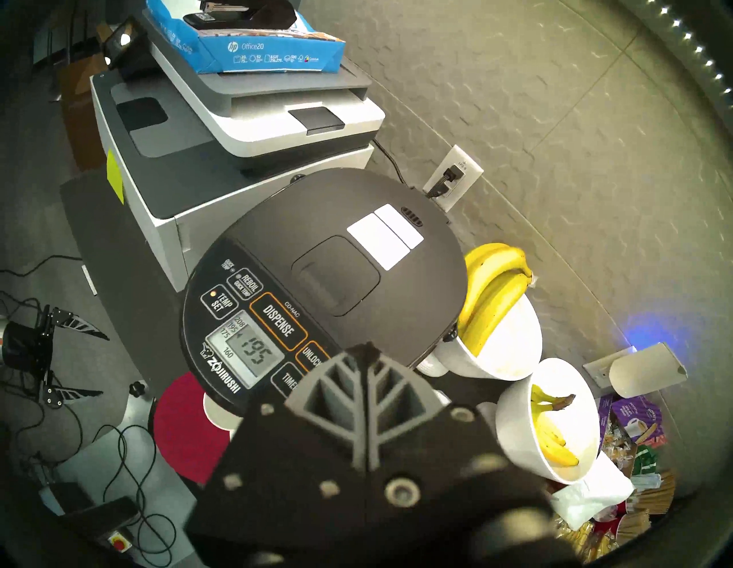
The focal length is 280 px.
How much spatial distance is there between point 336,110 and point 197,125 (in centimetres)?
21.1

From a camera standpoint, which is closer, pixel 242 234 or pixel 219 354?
pixel 219 354

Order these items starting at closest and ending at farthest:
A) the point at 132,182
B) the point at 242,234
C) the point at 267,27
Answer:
1. the point at 242,234
2. the point at 132,182
3. the point at 267,27

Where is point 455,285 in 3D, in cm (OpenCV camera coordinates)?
(9.3, 0.7, 27.7)

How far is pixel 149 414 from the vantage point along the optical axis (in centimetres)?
93.4

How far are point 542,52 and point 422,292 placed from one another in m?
0.416

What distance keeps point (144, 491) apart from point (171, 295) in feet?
3.086

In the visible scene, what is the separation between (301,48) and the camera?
334 millimetres

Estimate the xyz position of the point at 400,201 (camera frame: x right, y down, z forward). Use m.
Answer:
(0.042, -0.084, 0.301)

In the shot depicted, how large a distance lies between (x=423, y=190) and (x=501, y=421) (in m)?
0.484

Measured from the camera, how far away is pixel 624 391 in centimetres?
42.2

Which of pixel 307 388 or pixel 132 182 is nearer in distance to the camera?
pixel 307 388

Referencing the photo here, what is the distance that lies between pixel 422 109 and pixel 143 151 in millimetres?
475

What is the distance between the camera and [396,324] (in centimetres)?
22.5

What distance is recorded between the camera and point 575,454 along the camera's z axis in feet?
1.414

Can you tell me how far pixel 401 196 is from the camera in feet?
1.011

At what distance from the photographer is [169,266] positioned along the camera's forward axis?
0.367 meters

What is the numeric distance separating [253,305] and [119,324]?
1.329 ft

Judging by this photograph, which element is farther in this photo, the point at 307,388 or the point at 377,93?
the point at 377,93

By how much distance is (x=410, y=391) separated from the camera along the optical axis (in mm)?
88

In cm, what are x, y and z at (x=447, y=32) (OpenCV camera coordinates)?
(14.4, -41.5, 40.6)

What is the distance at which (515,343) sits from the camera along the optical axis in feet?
1.635

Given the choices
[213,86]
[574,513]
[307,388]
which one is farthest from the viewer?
[574,513]
